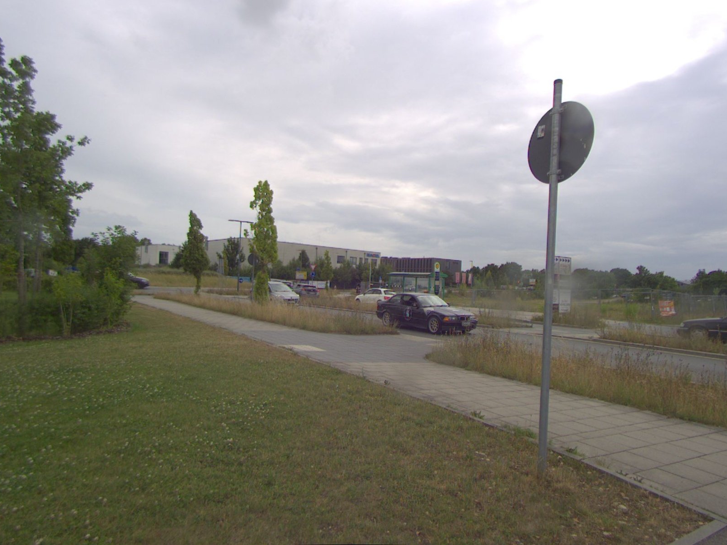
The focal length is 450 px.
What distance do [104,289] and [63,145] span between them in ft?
10.5

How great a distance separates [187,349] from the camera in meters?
7.95

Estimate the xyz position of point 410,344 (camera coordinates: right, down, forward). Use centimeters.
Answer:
(118, 178, 1141)

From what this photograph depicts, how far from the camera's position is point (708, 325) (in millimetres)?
15202

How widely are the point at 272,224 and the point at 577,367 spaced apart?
632 inches

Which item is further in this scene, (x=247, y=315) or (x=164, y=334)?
(x=247, y=315)

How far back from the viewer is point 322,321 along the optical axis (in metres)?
14.4

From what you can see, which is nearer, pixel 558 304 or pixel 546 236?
pixel 546 236

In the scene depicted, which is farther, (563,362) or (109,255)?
(109,255)

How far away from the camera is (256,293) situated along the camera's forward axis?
20733mm

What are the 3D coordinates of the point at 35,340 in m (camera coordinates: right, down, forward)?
(-6.08, 1.22, 8.14)

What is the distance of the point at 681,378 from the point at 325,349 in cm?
638

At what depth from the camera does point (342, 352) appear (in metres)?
9.18

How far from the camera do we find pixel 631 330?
14.1 metres

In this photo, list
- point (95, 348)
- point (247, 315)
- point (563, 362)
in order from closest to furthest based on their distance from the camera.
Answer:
point (95, 348) < point (563, 362) < point (247, 315)

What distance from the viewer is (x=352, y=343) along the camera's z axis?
10.8 meters

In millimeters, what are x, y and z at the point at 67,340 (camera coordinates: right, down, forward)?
(-5568, 1234, 8274)

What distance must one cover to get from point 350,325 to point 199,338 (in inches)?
228

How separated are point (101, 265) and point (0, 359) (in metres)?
5.41

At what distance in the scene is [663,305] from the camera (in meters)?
27.9

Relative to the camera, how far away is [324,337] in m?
11.6

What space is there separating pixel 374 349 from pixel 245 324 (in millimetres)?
5346

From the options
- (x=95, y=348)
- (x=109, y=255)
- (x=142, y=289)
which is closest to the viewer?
(x=95, y=348)
